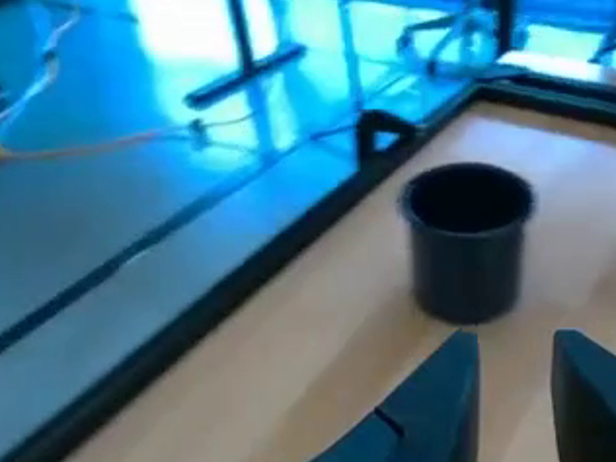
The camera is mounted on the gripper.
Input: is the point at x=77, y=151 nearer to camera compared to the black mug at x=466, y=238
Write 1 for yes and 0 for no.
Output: 0
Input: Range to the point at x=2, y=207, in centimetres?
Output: Roughly 230.7 centimetres from the viewpoint.
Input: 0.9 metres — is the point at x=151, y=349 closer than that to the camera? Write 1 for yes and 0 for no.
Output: 1
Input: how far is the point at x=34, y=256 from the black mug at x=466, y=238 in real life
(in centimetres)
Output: Estimated: 186.6 centimetres.
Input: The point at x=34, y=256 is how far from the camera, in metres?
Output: Approximately 2.053 metres.
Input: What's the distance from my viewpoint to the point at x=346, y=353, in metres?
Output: That's 0.471 metres.
